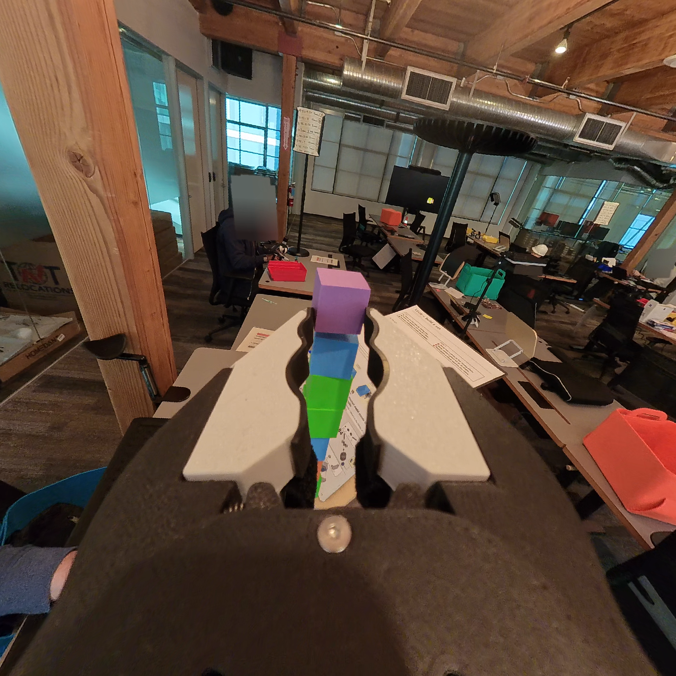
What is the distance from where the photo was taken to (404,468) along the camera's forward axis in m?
0.07

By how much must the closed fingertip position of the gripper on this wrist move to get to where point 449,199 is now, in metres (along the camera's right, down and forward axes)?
(0.417, -0.501, 0.907)

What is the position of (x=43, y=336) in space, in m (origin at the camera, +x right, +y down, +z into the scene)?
(-2.292, -0.010, 2.204)

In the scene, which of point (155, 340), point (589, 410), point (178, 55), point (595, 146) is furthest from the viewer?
point (595, 146)

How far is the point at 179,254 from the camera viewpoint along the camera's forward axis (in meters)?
4.27

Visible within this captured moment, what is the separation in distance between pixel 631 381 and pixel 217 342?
353.2cm

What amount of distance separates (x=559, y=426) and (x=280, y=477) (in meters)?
2.10

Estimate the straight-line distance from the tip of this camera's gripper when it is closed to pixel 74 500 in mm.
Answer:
1153

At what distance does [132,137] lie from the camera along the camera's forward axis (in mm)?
755

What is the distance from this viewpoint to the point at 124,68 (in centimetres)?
69.4

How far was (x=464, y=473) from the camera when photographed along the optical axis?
0.06 m

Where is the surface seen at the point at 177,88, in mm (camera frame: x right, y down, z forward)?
(-1976, -3080, 3502)

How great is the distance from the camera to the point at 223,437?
70 mm

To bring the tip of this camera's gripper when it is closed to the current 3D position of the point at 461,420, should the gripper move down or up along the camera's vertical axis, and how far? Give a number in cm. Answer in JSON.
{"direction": "down", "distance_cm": 3.7}

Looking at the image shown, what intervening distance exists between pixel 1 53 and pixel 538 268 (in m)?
2.72

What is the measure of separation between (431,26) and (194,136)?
3.61 metres

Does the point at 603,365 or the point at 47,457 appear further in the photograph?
the point at 603,365

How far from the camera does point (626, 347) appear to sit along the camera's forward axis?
343.8 centimetres

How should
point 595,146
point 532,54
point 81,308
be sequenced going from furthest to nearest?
point 595,146, point 532,54, point 81,308

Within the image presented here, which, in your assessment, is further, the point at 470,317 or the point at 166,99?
the point at 166,99

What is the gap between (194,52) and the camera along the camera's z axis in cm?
380.7

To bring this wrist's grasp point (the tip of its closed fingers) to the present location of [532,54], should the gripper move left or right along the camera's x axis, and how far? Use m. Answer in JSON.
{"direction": "right", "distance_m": 2.676}

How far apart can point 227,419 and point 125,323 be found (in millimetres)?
1049

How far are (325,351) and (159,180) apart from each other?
4.45 m

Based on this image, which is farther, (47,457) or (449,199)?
(47,457)

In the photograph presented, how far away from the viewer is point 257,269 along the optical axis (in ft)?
8.78

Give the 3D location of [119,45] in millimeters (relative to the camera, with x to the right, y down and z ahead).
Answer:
(-520, -695, 675)
